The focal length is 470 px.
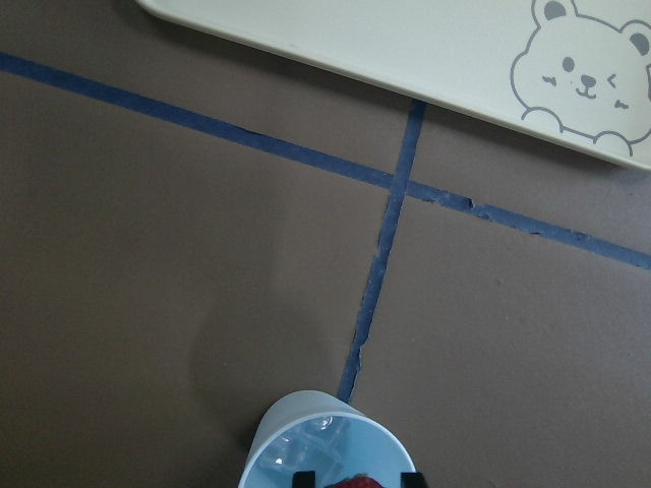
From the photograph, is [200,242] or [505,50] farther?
[505,50]

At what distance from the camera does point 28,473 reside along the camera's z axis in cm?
24.8

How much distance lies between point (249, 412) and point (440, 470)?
0.122m

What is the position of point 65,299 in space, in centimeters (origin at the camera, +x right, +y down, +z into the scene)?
(-14.1, 2.9, 25.6)

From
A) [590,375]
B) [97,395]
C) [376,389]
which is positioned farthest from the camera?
[590,375]

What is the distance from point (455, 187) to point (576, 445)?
184 mm

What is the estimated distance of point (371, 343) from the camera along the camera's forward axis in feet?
0.931

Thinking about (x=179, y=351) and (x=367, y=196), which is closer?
(x=179, y=351)

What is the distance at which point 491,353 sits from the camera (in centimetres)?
29.7

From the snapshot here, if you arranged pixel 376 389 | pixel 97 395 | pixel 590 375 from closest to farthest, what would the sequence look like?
pixel 97 395
pixel 376 389
pixel 590 375

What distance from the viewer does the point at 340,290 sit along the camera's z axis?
28.2 cm

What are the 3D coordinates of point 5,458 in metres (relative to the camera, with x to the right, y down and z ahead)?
(-0.168, 0.111, 0.246)

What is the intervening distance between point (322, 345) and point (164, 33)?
20.4 cm

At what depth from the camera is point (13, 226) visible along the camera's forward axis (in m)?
0.254

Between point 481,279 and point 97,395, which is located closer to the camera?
point 97,395

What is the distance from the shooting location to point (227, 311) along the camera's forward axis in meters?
0.271

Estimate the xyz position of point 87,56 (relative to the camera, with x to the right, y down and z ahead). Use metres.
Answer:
(-0.134, -0.107, 0.265)

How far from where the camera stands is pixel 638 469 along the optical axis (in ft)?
1.018

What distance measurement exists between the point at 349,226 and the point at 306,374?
0.091 m

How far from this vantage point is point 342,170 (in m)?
0.287

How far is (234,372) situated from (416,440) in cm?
11.7

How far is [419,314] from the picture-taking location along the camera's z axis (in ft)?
0.952

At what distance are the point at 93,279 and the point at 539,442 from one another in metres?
0.286
